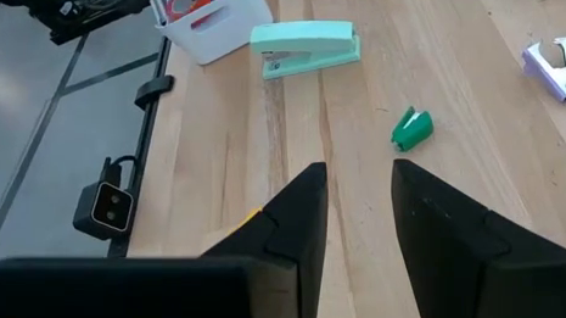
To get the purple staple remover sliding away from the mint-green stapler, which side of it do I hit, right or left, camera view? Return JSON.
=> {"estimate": "left"}
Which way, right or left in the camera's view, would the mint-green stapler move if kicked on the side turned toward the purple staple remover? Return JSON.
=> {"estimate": "left"}
